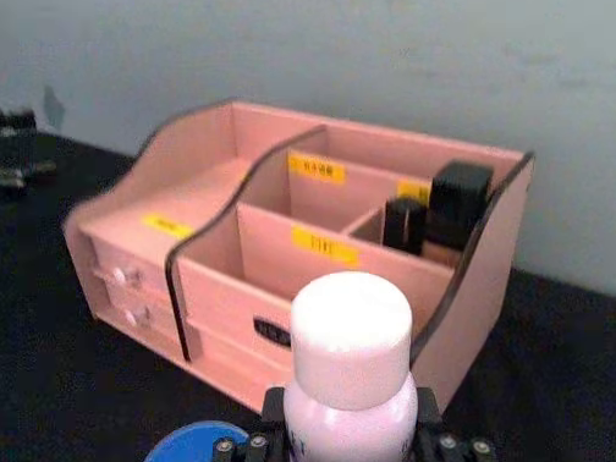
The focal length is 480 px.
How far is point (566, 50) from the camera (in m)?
0.363
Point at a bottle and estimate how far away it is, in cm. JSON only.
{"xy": [350, 400], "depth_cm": 12.6}
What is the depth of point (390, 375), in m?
0.126
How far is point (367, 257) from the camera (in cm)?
28.8
